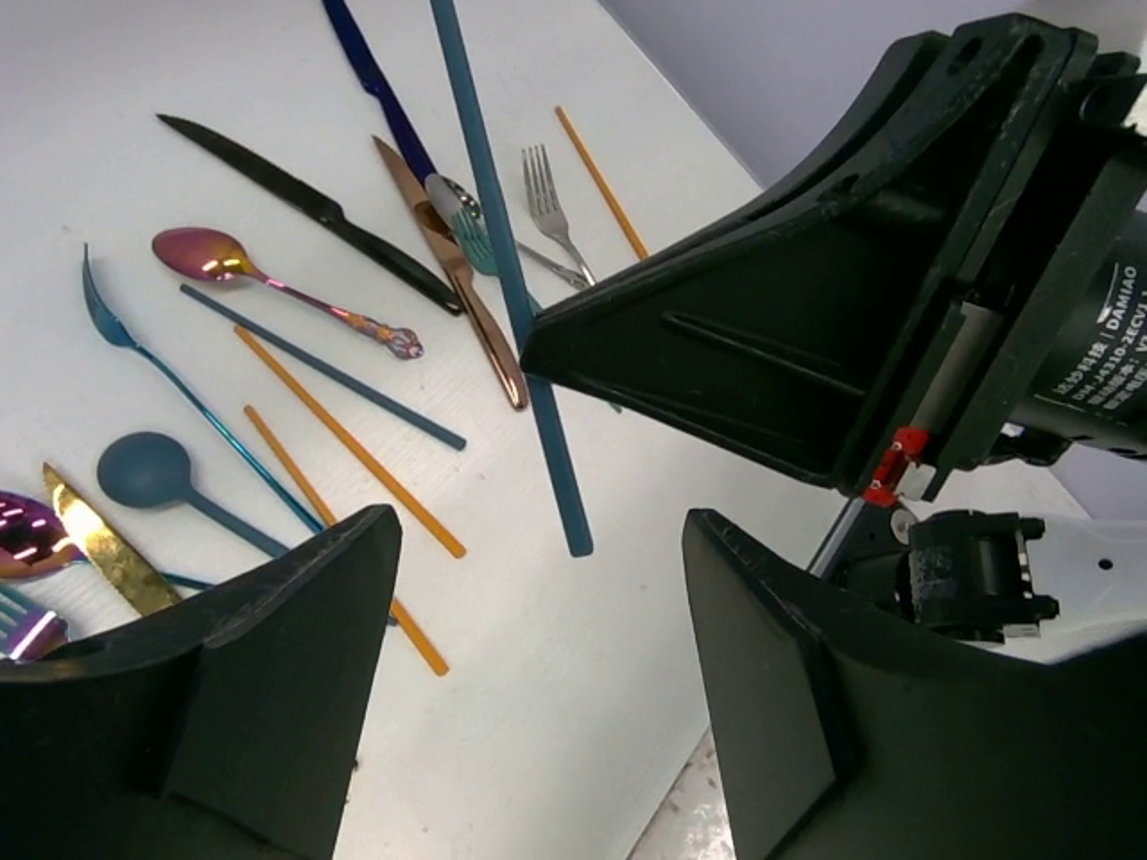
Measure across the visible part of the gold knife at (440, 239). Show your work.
Real size ≈ 20.2 cm
Endpoints: (392, 147), (527, 404)
Apparent size = sqrt((527 - 392)^2 + (404 - 147)^2) = 290 px
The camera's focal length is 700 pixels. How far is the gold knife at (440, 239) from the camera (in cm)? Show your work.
Depth = focal length * real size / apparent size = 700 * 20.2 / 290 = 48.8 cm
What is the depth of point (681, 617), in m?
0.467
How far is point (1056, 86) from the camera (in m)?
0.124
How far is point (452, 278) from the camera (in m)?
0.469
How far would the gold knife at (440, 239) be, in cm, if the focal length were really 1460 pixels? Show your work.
Depth = focal length * real size / apparent size = 1460 * 20.2 / 290 = 101.7 cm
